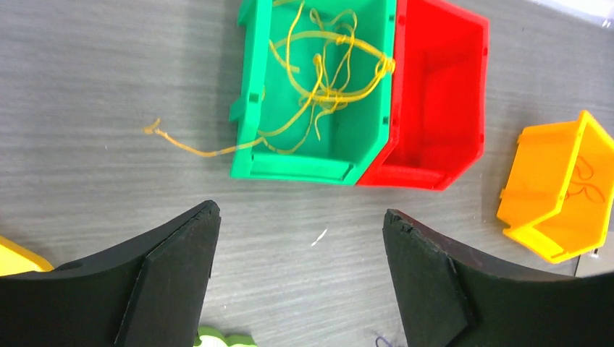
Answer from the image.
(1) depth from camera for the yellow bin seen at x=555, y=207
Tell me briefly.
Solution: The camera is 14.5 inches from the yellow bin seen at x=555, y=207.
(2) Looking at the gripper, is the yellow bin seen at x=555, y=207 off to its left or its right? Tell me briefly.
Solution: It's right for the yellow bin seen at x=555, y=207.
